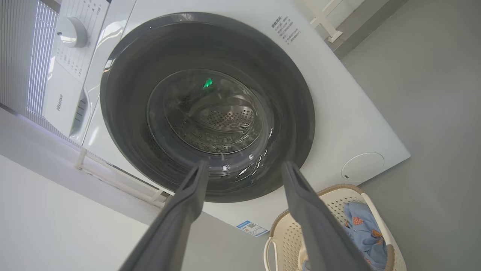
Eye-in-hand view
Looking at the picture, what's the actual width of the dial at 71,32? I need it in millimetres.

57 millimetres.

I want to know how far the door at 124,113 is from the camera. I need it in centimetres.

40.0 centimetres.

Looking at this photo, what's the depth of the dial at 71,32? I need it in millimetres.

317 millimetres.

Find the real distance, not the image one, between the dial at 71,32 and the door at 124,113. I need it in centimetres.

17.0 centimetres.

